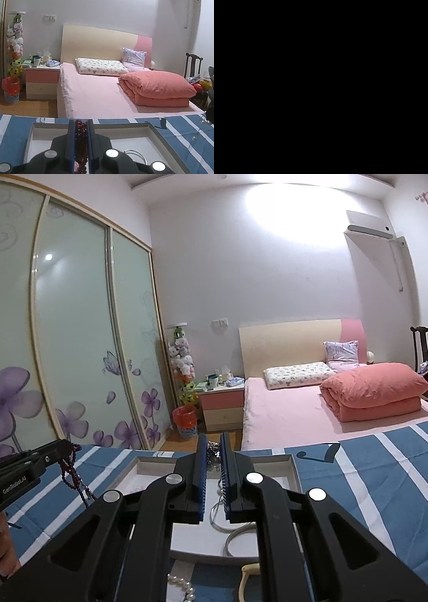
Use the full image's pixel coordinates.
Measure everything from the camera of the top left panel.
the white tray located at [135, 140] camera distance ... 0.39 m
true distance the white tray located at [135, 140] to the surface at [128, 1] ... 2.32 m
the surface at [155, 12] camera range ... 2.34 m
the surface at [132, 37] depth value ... 2.31 m
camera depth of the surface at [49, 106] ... 1.81 m
